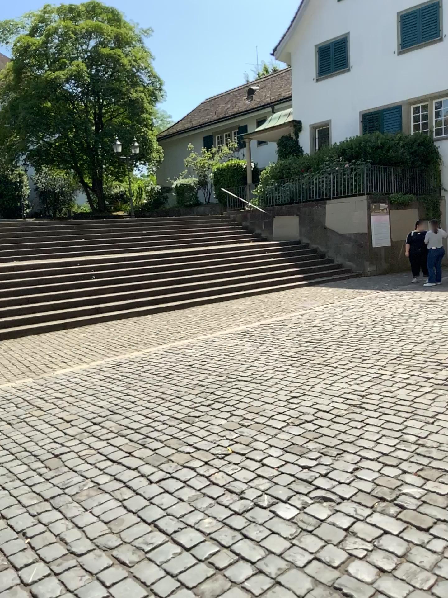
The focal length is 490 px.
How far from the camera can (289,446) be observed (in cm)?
355

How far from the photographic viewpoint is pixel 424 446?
335 centimetres

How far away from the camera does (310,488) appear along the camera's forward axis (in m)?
2.92

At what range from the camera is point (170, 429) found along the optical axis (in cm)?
407

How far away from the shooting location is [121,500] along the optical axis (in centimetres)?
294

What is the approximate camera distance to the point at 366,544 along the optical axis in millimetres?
2350

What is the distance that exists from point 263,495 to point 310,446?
77cm

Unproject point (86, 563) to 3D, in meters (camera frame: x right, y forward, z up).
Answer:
(-0.67, 2.39, -1.29)

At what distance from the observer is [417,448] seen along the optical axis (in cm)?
332

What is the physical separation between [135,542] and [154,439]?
1.39 meters

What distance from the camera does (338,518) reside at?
8.46ft

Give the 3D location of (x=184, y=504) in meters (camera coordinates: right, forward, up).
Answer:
(-0.23, 2.84, -1.19)

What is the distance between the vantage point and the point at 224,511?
2.73m

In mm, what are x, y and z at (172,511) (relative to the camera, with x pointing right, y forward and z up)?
(-293, 2777, -1202)
